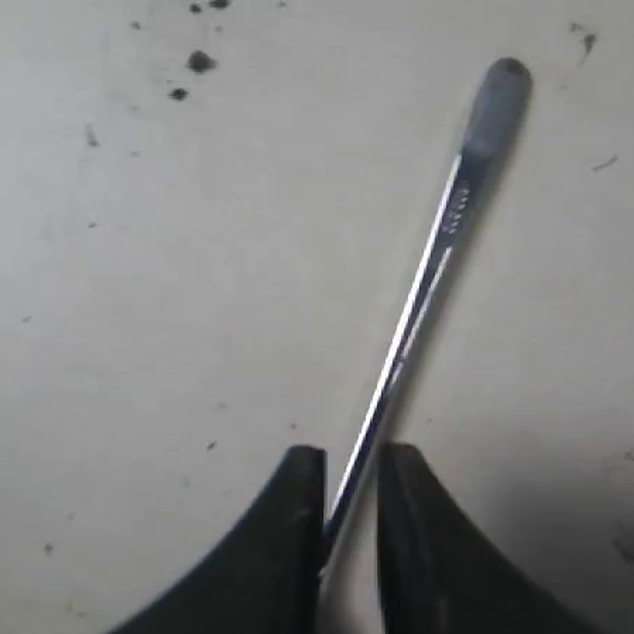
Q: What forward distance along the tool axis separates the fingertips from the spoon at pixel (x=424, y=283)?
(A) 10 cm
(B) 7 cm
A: B
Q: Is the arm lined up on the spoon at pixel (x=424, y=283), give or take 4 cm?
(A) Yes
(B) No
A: A
